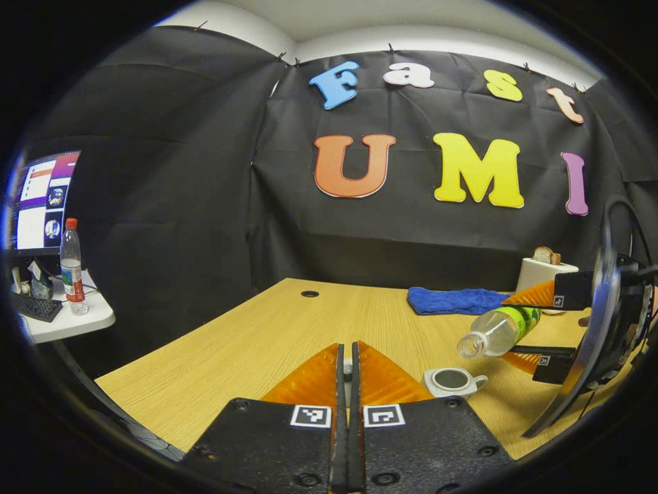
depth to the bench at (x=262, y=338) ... 35.6cm
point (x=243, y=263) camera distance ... 84.5cm
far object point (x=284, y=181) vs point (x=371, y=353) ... point (x=284, y=181)
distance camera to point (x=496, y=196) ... 56.6cm
